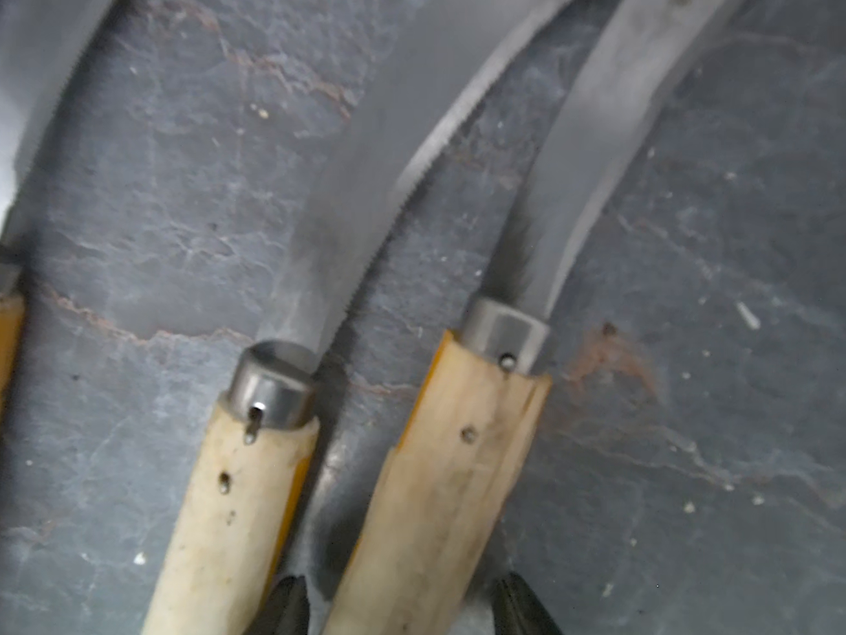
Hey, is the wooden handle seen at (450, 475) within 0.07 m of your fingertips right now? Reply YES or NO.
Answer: YES
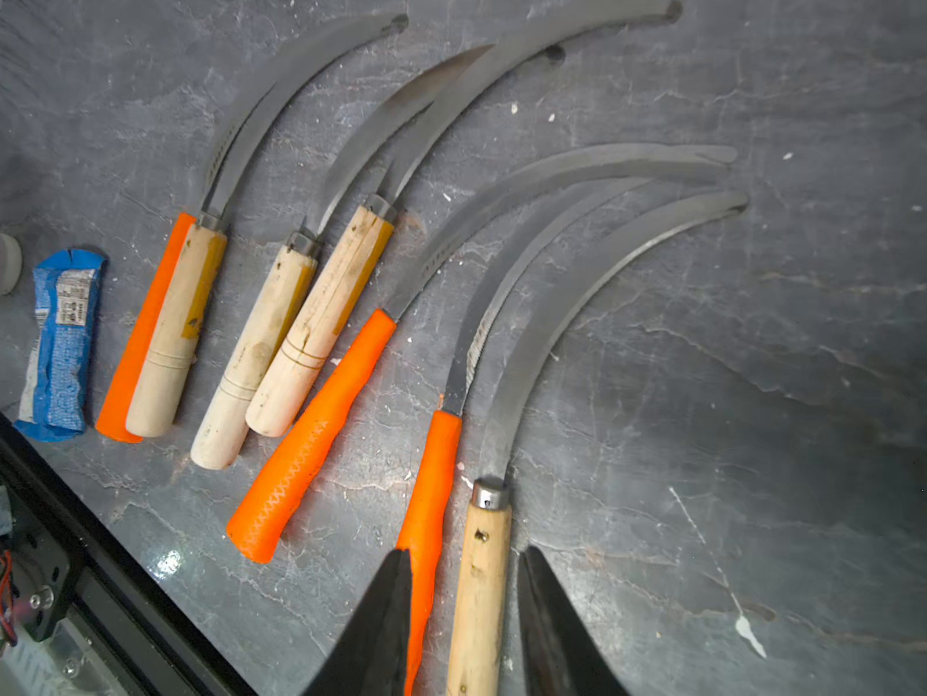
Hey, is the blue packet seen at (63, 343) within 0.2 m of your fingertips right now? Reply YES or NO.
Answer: NO
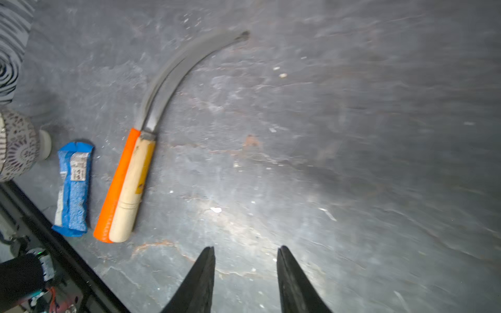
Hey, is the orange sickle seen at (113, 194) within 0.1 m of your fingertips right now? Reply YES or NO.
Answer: NO
